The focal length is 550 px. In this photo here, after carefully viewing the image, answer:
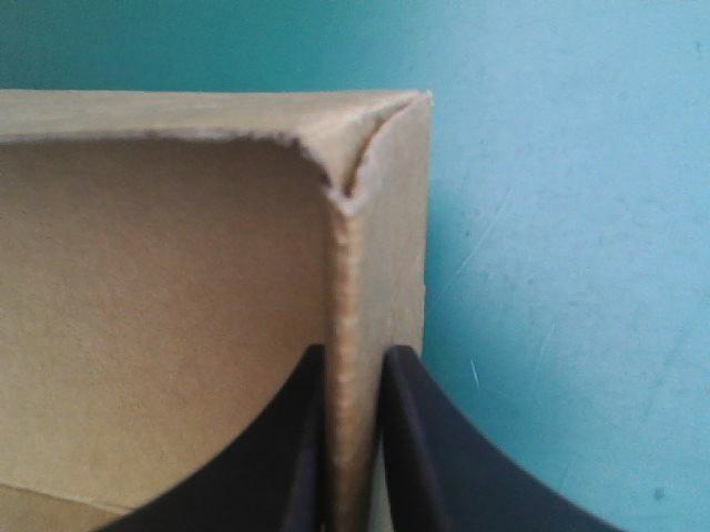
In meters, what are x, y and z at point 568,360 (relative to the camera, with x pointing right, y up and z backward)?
(0.084, -0.047, -0.217)

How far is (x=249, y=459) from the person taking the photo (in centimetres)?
7.5

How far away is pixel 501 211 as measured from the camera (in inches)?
9.05

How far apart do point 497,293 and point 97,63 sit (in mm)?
226

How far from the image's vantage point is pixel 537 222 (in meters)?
0.226

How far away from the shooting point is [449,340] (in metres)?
0.227

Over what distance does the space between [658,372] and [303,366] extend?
165mm

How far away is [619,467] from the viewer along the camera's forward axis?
0.208 meters

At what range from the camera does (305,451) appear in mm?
78

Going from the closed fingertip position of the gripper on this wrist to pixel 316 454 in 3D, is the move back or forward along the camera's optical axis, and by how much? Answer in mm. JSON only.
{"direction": "back", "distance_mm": 40}

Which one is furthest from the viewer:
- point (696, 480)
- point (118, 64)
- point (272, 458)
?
point (118, 64)

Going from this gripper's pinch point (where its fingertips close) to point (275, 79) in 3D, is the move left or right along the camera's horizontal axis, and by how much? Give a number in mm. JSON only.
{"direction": "left", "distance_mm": 38}

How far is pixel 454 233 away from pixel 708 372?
4.20 inches

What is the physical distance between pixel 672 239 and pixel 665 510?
10.0 centimetres

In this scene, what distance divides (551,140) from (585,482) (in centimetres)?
13.5

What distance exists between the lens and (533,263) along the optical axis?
0.224 m

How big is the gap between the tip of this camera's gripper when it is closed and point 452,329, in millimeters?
113

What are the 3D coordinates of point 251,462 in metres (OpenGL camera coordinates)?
(-0.014, -0.030, -0.074)

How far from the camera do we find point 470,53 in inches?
9.49

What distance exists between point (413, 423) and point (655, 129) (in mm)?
189

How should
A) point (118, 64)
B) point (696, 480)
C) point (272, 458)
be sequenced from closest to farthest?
point (272, 458)
point (696, 480)
point (118, 64)

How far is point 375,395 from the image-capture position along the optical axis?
106 mm

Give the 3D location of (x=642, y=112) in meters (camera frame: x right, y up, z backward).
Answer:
(0.116, 0.052, -0.223)

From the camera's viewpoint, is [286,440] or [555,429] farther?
[555,429]

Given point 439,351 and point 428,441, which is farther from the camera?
point 439,351

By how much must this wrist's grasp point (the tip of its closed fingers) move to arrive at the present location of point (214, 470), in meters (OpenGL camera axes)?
(-0.020, 0.002, 0.050)
